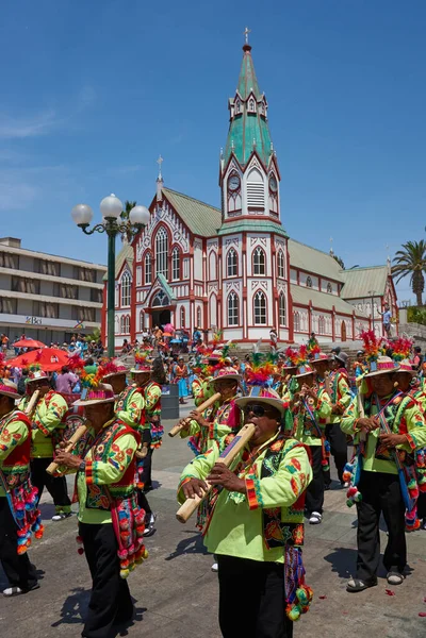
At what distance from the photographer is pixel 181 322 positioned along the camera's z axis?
41.1 m

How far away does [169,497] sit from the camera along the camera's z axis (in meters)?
8.62

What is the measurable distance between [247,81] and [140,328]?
21357mm

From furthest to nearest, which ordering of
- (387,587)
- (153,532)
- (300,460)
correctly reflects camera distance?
(153,532) > (387,587) > (300,460)

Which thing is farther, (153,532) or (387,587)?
(153,532)

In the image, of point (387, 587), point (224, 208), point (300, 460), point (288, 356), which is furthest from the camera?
point (224, 208)

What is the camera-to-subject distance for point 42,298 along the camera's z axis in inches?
2451

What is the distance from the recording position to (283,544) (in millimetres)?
3150

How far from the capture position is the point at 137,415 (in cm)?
679

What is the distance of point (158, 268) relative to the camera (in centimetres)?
4322

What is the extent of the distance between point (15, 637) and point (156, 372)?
244 inches

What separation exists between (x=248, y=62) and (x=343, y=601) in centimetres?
4452

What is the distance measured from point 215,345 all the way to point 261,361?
542 centimetres

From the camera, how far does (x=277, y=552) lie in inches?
123

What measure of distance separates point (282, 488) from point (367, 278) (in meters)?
61.2

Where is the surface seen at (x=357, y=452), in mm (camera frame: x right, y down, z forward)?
(1460, 1352, 5422)

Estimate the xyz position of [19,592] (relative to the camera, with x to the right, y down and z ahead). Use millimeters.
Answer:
(-1871, 2654, 5188)

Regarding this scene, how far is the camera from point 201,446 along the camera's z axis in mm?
6434

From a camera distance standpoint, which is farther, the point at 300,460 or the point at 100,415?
the point at 100,415

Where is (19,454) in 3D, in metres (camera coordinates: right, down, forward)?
(-1.86, 1.31, 5.16)

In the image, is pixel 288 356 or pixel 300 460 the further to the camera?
pixel 288 356

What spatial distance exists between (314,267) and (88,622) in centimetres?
5257

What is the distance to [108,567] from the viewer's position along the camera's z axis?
4.09m
